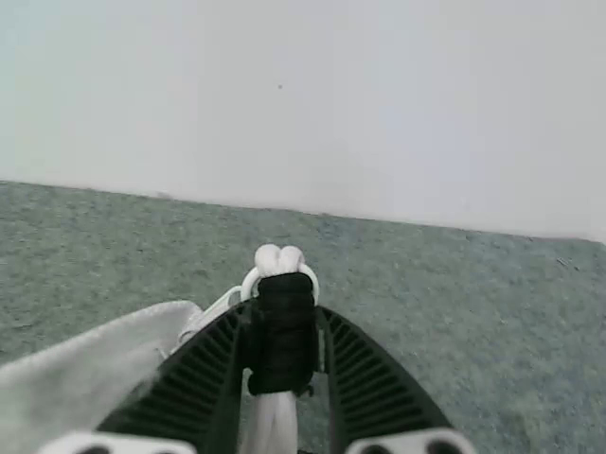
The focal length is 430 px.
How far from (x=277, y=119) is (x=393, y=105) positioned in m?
0.105

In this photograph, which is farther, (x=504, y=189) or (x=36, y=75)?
(x=504, y=189)

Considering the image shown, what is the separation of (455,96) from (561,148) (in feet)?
0.436

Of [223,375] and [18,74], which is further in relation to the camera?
[18,74]

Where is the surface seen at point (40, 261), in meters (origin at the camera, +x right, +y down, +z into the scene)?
(-0.213, 0.027, 0.336)

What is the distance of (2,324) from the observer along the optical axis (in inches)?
11.29

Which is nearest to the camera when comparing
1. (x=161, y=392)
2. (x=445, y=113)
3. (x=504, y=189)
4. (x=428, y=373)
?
(x=161, y=392)

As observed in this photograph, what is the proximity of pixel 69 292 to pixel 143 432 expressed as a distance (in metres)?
0.282

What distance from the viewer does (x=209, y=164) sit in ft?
1.366

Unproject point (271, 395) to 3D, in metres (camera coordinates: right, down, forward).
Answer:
(-0.012, 0.048, 0.122)

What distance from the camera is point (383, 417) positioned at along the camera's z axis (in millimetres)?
85

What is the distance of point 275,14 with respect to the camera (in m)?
0.328

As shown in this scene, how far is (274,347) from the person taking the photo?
0.119m

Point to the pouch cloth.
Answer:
(94, 379)

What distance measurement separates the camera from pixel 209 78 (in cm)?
35.9

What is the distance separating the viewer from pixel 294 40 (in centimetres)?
34.1

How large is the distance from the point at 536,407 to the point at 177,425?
326mm

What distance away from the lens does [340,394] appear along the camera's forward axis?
0.092m
